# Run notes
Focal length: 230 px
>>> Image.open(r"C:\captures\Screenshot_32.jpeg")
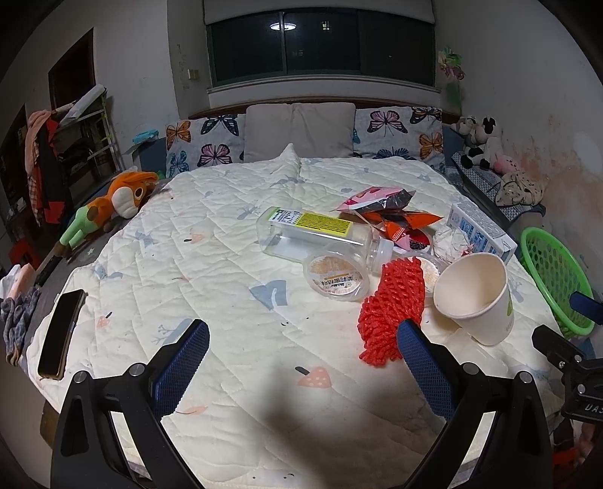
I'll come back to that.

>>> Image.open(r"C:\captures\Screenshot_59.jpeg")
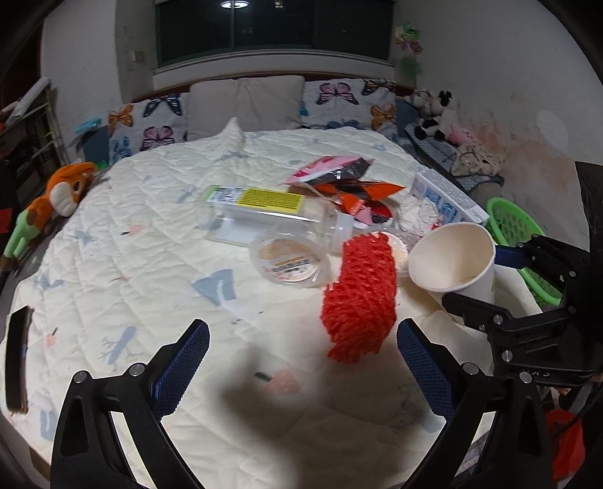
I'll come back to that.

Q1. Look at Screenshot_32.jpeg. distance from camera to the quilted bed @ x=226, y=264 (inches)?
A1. It's 11.9 inches away.

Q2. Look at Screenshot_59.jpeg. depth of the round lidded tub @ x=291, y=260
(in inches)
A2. 7.6 inches, roughly.

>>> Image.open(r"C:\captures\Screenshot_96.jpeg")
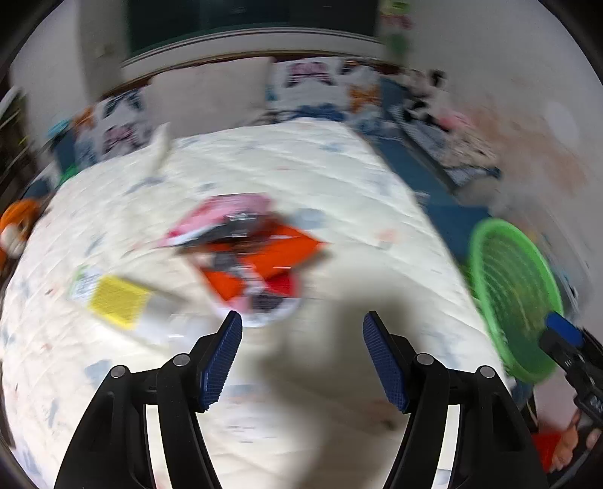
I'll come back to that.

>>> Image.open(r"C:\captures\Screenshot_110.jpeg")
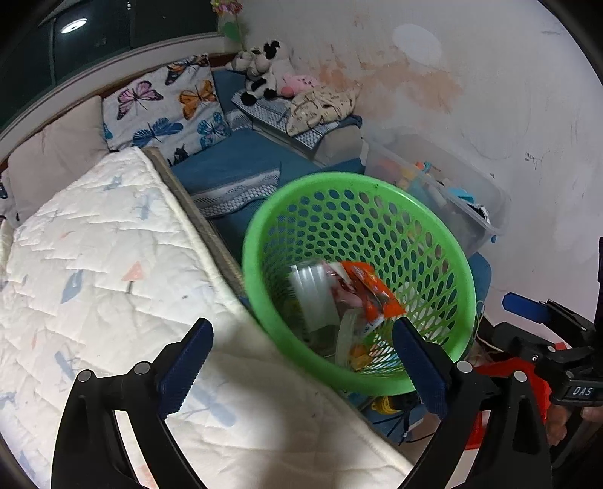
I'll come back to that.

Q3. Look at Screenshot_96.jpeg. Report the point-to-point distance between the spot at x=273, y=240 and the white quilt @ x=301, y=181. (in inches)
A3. About 5.9 inches apart.

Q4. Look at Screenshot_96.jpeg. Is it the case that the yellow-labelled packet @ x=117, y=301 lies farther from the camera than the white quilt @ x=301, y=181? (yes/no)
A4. no

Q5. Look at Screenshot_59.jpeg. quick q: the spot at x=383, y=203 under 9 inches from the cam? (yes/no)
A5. no

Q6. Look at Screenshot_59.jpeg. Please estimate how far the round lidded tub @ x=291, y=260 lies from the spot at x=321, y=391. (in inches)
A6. approx 4.3 inches

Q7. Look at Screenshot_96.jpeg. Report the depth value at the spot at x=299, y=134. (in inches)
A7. The spot at x=299, y=134 sits about 16.0 inches away.

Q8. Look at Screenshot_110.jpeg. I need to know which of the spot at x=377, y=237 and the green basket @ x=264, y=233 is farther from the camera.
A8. It's the spot at x=377, y=237.

